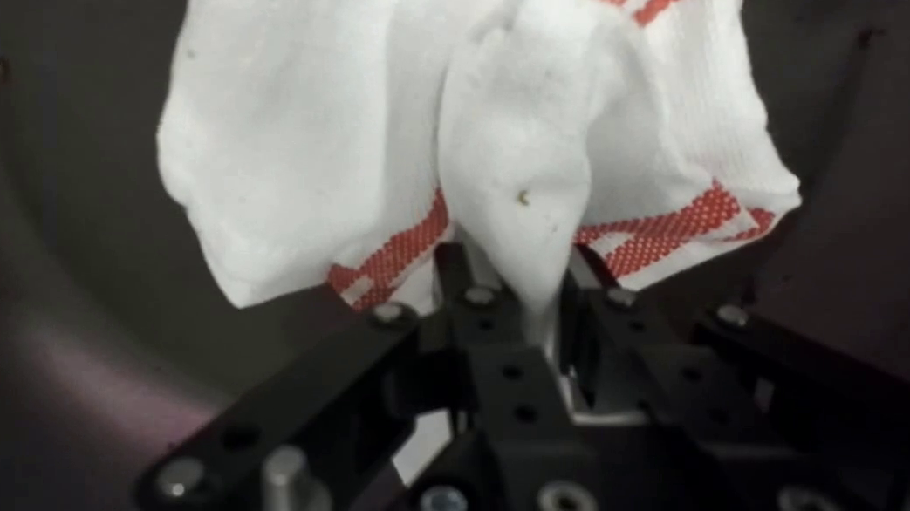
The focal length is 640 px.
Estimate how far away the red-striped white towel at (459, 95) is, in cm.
15.0
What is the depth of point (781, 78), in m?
0.162
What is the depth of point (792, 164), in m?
0.171
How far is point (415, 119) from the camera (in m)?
0.153
